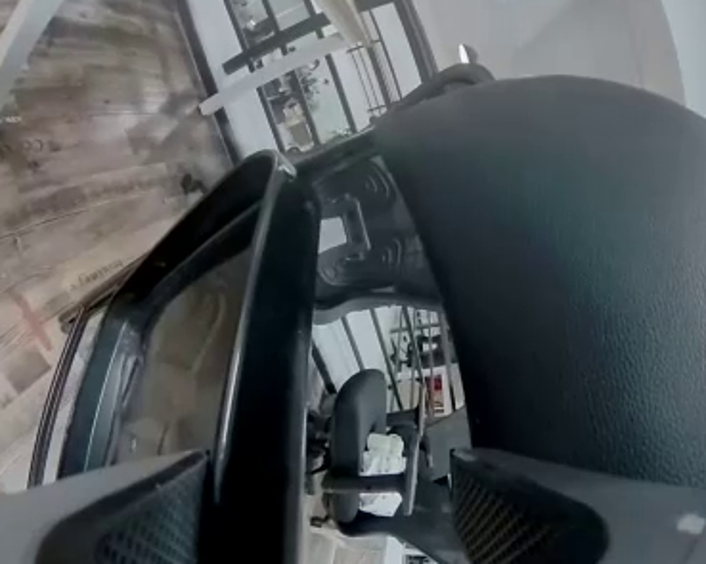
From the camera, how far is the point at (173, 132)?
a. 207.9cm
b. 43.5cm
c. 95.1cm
c.

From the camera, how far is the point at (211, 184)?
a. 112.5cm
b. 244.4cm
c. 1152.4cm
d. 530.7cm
a.

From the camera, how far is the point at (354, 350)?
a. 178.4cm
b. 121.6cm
a.

